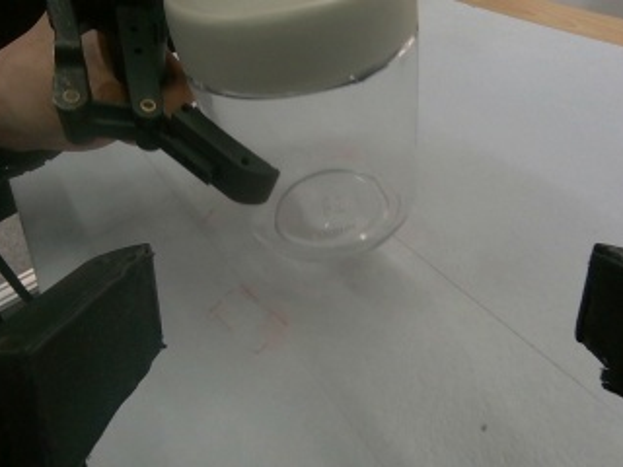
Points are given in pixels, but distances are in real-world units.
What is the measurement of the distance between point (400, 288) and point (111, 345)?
0.611 ft

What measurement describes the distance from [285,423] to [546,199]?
0.678 ft

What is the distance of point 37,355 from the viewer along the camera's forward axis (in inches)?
2.20

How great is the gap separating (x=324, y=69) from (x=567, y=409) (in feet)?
0.580

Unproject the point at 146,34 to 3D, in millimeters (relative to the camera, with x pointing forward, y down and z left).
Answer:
(149, -69, 57)

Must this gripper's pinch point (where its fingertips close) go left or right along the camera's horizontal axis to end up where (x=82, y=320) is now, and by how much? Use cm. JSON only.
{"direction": "left", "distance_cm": 4.8}

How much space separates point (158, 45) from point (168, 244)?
16.5 centimetres

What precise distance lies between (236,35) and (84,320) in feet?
0.272

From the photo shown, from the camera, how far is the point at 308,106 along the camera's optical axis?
0.430 ft

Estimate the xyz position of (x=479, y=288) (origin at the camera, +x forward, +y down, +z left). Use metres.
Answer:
(0.229, 0.031, -0.093)

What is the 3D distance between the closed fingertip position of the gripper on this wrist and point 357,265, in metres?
0.144

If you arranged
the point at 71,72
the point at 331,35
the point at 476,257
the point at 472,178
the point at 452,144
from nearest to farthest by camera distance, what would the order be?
the point at 331,35 → the point at 71,72 → the point at 476,257 → the point at 472,178 → the point at 452,144

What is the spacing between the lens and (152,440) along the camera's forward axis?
20.5 centimetres

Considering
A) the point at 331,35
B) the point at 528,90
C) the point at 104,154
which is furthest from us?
the point at 104,154

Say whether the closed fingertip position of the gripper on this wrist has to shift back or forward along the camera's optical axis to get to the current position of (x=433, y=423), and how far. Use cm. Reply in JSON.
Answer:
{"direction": "forward", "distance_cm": 7.6}

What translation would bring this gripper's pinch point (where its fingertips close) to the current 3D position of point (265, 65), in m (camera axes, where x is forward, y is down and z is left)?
(0.006, -0.053, 0.026)

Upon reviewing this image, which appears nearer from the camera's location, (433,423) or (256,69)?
(256,69)

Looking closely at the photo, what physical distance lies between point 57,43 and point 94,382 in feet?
0.377

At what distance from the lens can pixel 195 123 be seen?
139mm

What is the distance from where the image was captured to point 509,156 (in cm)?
29.5

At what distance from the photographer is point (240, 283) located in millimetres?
260

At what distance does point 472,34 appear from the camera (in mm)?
428

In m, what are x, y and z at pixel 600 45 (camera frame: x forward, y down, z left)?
(0.375, -0.173, -0.266)

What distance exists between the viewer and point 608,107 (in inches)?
12.34

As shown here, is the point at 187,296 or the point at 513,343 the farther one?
the point at 187,296

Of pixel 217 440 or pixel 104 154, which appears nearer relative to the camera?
pixel 217 440

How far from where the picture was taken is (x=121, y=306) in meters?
0.075
